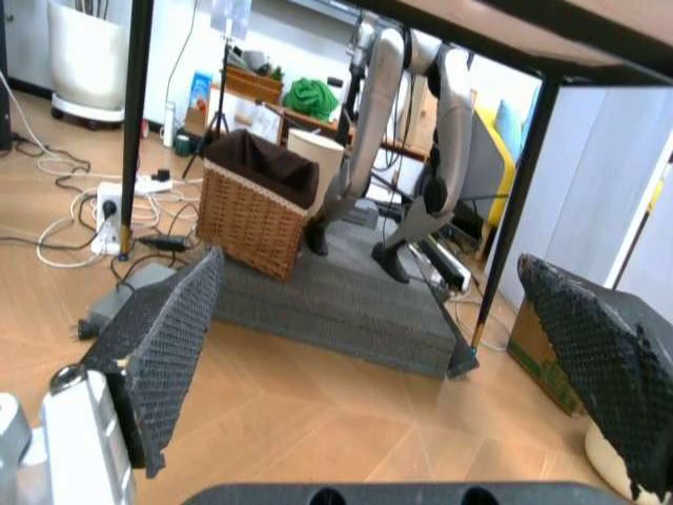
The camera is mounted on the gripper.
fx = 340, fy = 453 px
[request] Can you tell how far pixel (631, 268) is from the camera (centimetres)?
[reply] It's 119.6 centimetres away.
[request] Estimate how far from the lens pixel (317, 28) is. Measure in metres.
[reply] It's about 2.438 metres away.
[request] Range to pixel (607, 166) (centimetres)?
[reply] 134.8 centimetres or so.
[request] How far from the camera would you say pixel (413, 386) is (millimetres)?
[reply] The depth is 1005 millimetres.
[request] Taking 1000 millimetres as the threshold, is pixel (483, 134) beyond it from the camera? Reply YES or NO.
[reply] YES
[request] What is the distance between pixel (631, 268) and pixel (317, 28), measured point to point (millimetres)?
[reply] Estimated: 2120 millimetres.
